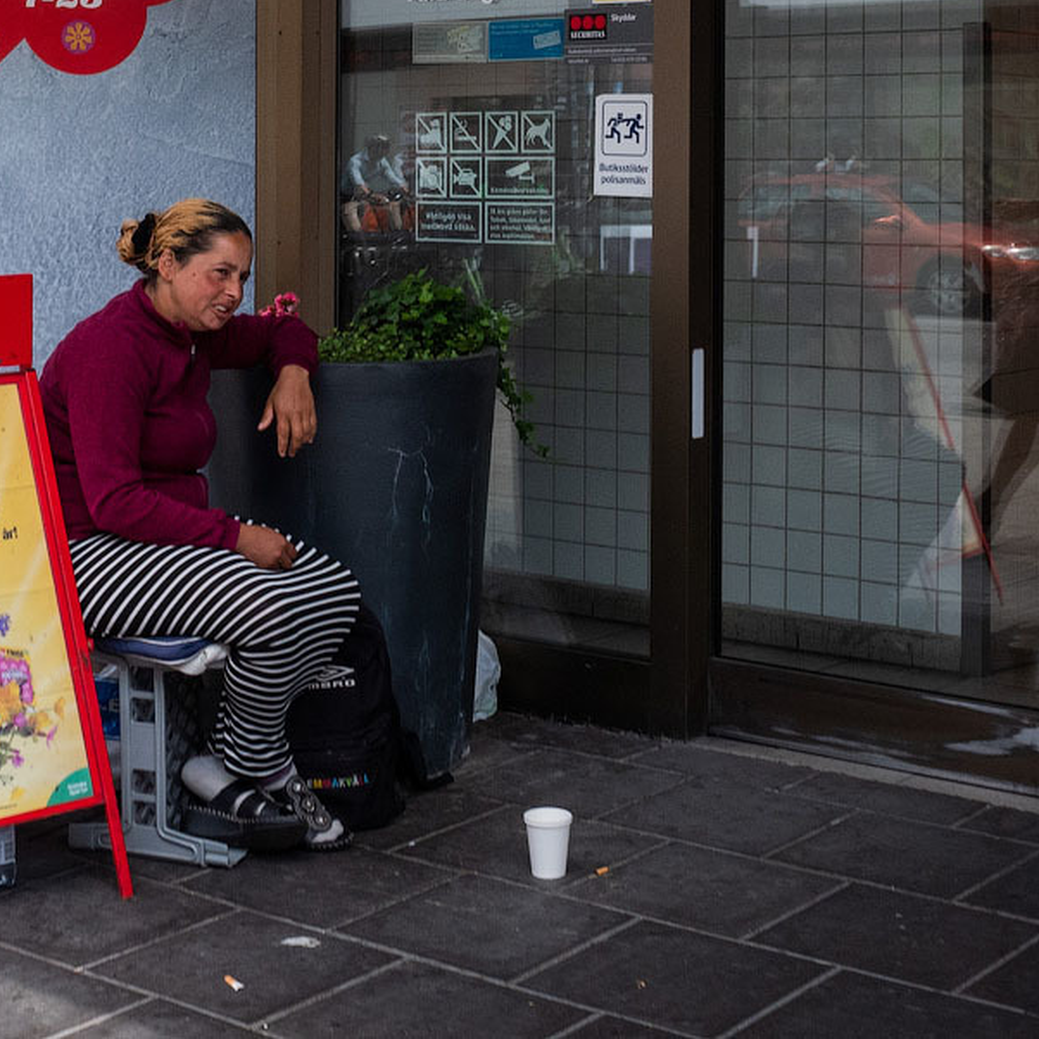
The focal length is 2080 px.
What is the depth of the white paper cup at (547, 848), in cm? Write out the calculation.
Endpoints: (547, 806), (547, 881)
Actual size ≈ 15.8 cm
Size in the image = 881 - 806 = 75 px
Depth = focal length * actual size / size in the image = 2080 * 15.8 / 75 = 438.2 cm
